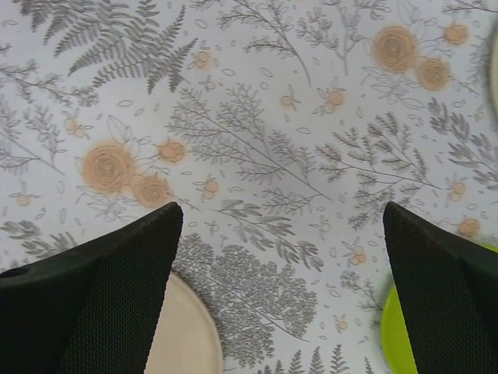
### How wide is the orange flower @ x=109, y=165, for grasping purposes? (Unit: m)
Approx. 0.042 meters.

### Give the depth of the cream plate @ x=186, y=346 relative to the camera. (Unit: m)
Approx. 0.307 meters.

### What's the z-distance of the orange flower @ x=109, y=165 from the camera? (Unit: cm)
Approx. 29.5 centimeters.

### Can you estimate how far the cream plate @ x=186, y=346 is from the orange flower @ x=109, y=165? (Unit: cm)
Approx. 17.3 centimeters.

